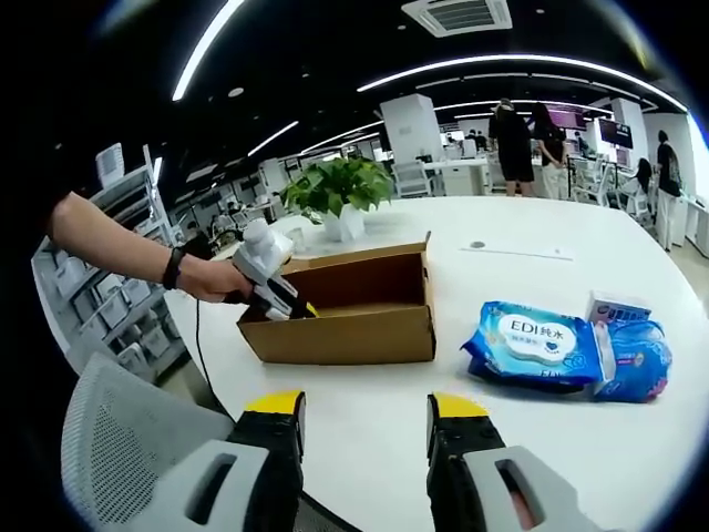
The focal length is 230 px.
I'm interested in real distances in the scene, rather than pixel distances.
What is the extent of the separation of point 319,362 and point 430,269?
304 mm

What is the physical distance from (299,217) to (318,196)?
97.4 centimetres

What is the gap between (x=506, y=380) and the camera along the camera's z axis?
225mm

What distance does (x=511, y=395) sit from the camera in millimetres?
207

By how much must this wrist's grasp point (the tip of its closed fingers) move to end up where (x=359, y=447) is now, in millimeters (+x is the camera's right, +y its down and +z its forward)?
(-17, 120, 81)

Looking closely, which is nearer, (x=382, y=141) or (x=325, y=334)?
(x=325, y=334)

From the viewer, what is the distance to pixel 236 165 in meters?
4.643

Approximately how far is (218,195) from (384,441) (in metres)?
6.158

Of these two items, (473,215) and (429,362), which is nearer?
(429,362)

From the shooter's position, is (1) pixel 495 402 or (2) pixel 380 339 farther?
(2) pixel 380 339

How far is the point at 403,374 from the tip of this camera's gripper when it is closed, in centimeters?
17.3

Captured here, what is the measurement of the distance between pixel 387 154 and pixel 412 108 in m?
1.360

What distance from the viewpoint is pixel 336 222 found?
30.48 inches

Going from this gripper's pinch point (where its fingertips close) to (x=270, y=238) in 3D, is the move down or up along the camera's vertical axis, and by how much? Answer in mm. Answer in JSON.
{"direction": "up", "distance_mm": 115}

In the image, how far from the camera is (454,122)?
4720 mm

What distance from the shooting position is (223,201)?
4.720 meters

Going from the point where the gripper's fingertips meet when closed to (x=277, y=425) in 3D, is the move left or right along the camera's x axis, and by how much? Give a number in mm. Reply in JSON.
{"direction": "left", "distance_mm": 42}

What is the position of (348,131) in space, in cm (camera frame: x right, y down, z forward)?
(-40.1, -370.7, 479.0)

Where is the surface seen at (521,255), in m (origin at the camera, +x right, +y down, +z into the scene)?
(0.356, -0.066, 0.446)

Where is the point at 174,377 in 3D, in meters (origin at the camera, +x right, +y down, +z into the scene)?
(-1.802, 0.881, 1.538)

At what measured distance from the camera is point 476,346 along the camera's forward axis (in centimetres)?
23.1

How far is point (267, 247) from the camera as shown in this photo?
0.284 m

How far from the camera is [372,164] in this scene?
72.2 cm

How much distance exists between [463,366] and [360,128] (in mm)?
5945

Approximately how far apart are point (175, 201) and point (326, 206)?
5.728 meters

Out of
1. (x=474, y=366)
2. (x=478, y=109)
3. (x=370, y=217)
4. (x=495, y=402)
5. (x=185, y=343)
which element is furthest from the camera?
(x=478, y=109)

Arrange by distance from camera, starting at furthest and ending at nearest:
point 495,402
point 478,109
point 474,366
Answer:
point 478,109 > point 474,366 > point 495,402
